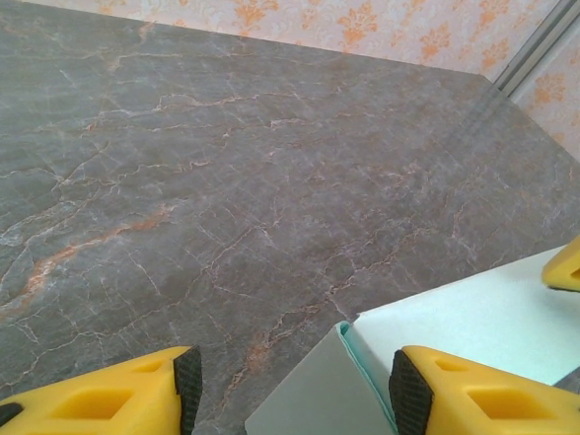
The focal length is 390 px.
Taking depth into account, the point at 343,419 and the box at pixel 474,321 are 0.05 m apart.
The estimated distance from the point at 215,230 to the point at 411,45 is 0.45 m.
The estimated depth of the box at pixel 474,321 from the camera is 0.13 m.
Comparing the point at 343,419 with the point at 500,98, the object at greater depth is the point at 500,98.
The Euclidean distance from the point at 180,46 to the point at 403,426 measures 0.38 m.
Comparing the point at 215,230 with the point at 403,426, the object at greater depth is the point at 215,230.
